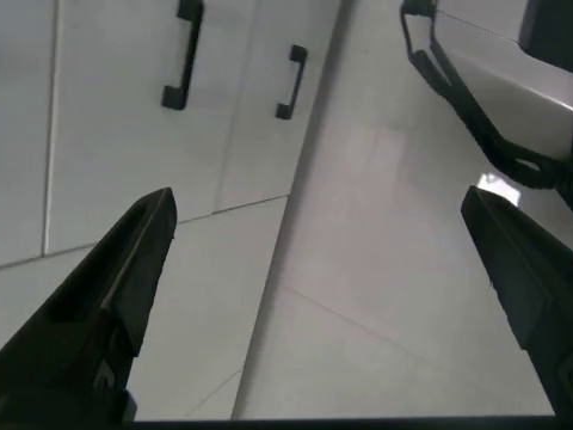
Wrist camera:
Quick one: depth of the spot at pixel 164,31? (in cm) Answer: 33.8
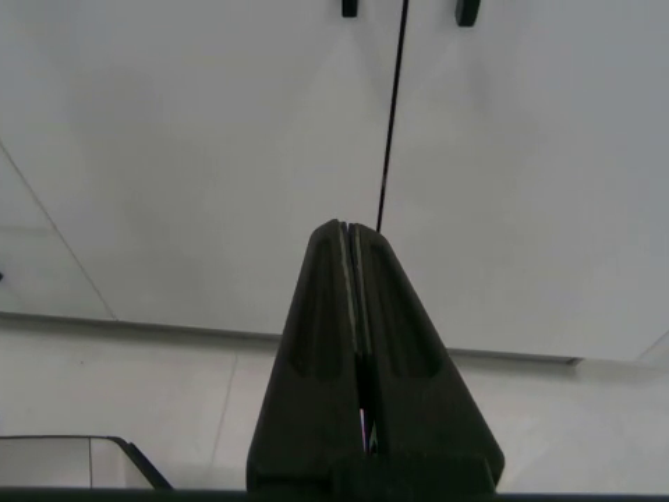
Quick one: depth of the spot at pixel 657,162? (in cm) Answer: 44.1
